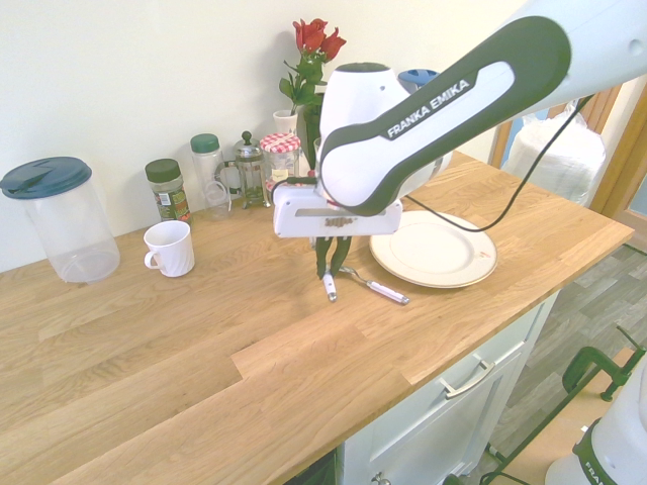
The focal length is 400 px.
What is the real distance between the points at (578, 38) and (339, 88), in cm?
25.4
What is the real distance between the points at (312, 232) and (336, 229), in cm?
3.6
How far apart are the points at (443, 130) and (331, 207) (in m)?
0.259
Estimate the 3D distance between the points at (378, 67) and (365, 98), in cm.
4.0
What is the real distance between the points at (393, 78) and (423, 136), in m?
0.161
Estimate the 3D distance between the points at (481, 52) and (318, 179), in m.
0.285
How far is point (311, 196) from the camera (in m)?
0.569
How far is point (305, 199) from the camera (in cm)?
56.9
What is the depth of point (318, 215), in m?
0.591
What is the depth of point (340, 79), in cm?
46.9
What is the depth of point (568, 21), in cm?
27.9
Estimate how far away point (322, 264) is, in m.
0.662
